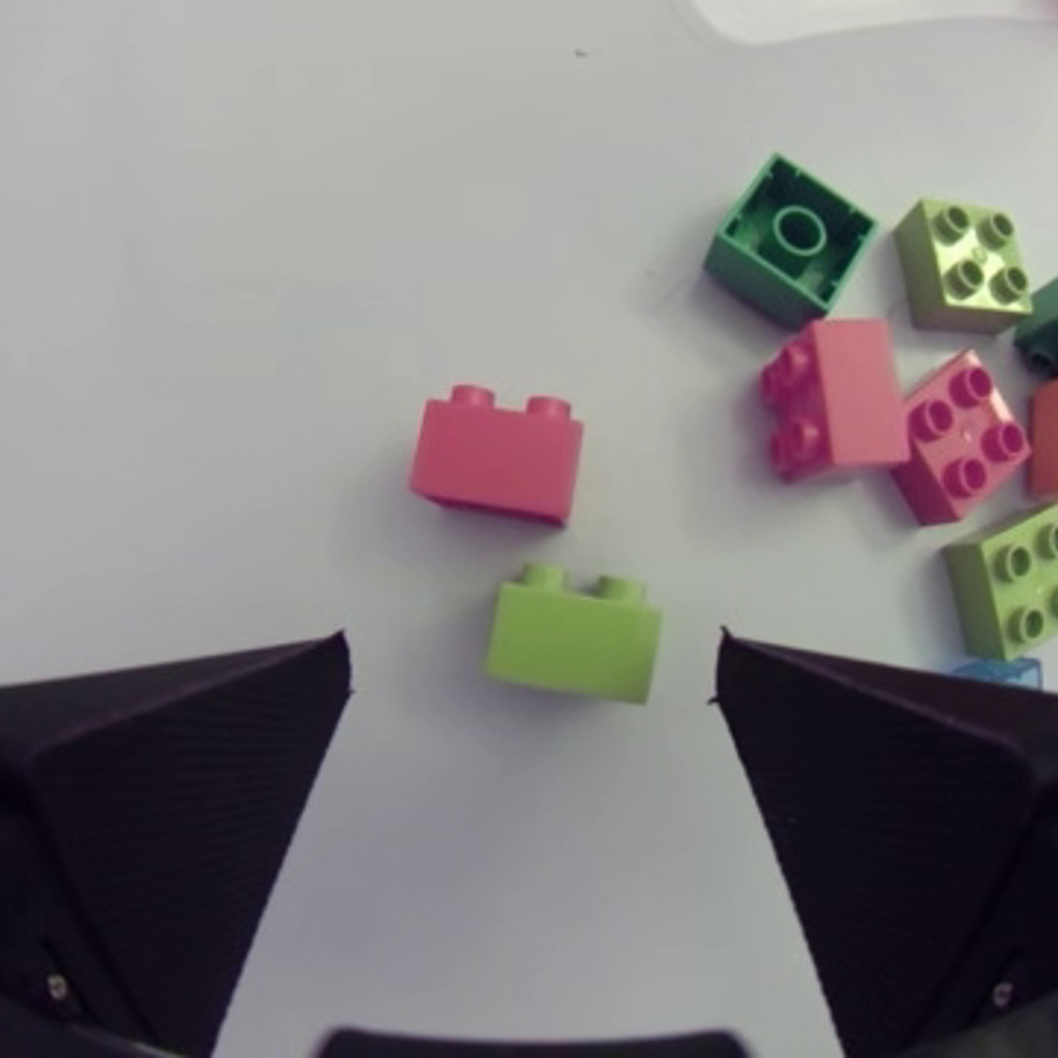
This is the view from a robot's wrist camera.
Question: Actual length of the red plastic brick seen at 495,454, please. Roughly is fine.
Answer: Approximately 31 mm

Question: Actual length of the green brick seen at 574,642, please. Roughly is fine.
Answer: Approximately 30 mm

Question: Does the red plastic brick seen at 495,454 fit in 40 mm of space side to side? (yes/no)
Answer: Yes

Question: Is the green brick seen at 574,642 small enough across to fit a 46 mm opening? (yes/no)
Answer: Yes

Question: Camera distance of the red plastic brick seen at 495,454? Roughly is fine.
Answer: Approximately 127 mm

